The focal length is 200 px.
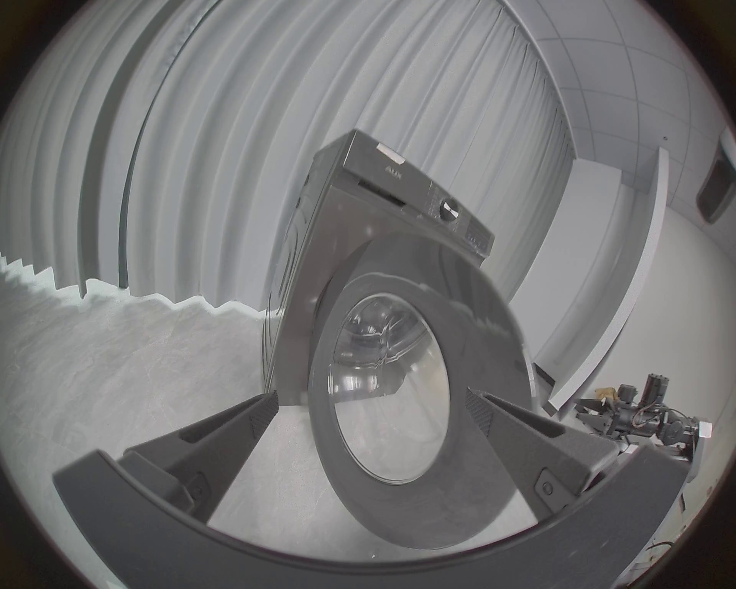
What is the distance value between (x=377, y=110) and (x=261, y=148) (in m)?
0.542

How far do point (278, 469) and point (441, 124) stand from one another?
1668mm

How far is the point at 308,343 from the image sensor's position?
0.515 meters

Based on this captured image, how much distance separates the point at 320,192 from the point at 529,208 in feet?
7.227

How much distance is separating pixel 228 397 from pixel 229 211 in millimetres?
728

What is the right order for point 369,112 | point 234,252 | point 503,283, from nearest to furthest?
point 369,112, point 234,252, point 503,283

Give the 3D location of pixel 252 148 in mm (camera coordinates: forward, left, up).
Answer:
(619, 456, 582)

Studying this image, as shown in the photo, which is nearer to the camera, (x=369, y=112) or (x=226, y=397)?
(x=226, y=397)

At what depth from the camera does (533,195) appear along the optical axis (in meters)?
1.481

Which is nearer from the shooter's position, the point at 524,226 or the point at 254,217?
the point at 254,217

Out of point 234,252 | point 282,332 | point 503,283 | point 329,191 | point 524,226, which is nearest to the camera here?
point 329,191

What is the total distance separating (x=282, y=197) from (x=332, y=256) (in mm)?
577

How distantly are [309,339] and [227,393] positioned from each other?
415 mm

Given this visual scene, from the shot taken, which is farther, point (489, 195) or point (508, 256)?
point (508, 256)

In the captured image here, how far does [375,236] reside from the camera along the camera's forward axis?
440 mm

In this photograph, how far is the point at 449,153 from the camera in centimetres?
96.8

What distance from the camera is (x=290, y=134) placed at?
2.166 feet

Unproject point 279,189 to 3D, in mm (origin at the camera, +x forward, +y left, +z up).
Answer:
(765, 375, 455)

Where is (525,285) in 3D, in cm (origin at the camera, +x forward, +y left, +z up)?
(217.7, -209.6, 11.4)

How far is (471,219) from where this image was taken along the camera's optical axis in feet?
1.746

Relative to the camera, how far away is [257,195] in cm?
75.2

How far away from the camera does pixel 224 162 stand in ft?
1.996

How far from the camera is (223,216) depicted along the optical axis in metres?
0.703
